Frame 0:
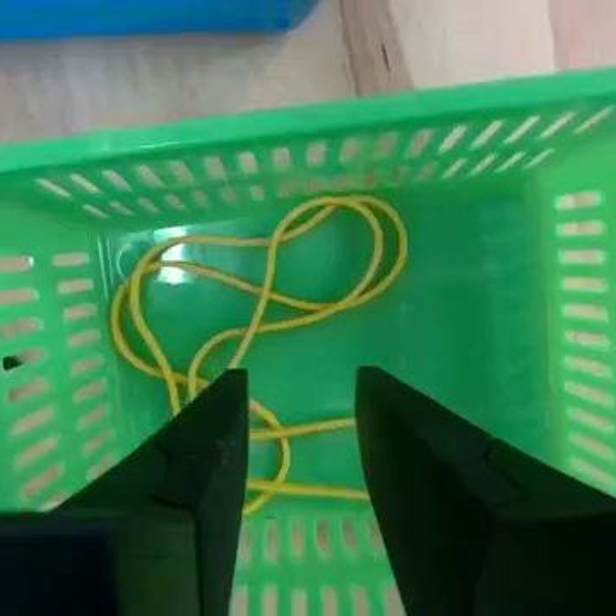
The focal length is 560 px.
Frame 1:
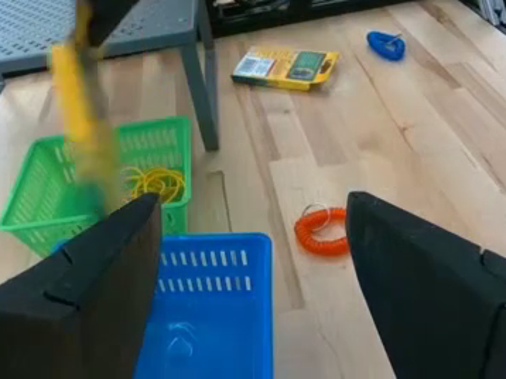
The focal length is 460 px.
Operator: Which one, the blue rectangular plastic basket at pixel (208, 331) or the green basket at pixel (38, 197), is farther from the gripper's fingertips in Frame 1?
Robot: The green basket
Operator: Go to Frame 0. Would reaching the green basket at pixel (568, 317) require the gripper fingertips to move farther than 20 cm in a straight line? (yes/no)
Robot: No
